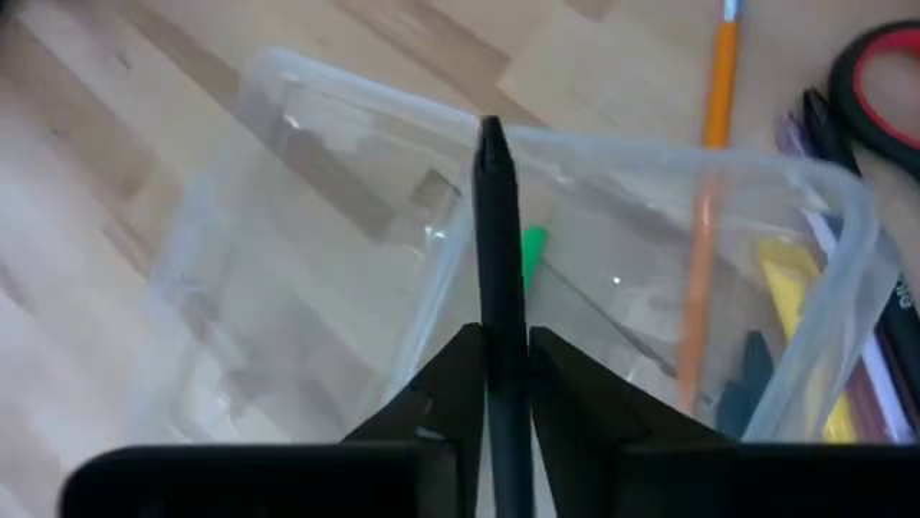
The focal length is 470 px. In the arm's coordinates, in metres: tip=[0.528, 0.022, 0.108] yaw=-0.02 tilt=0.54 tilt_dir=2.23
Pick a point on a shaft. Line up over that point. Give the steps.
Shaft: pixel (498, 314)
Spot straight below the gripper: (507, 345)
Offset right in the image ≈ 0.003 m
Offset up in the image ≈ 0.008 m
Image right, in the arm's axes = (cos(yaw), sin(yaw)) = (cos(-0.02), sin(-0.02)) = (1.000, -0.020)
Image up, in the arm's axes = (-sin(yaw), cos(yaw)) = (0.020, 1.000)
Move = offset right · image right + offset up · image up = 0.003 · (1.000, -0.020) + 0.008 · (0.020, 1.000) = (0.003, 0.008) m
Target = tip + move = (0.528, 0.022) + (0.003, 0.008) = (0.531, 0.030) m
Length of the move = √(0.003² + 0.008²) = 0.009 m
Lined up to begin with (within 0.02 m)? 0.009 < 0.02, so yes
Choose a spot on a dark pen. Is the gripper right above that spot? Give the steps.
Dark pen: pixel (496, 232)
Spot straight below the gripper: (507, 345)
Offset right in the image ≈ 0.003 m
Offset up in the image ≈ 0.024 m
Image right, in the arm's axes = (cos(yaw), sin(yaw)) = (cos(-0.02), sin(-0.02)) = (1.000, -0.020)
Image up, in the arm's axes = (-sin(yaw), cos(yaw)) = (0.020, 1.000)
Move = offset right · image right + offset up · image up = 0.003 · (1.000, -0.020) + 0.024 · (0.020, 1.000) = (0.003, 0.024) m
Target = tip + move = (0.528, 0.022) + (0.003, 0.024) = (0.531, 0.046) m
Length of the move = √(0.003² + 0.024²) = 0.024 m
Lined up (within 0.02 m)? 0.024 ≥ 0.02, so no
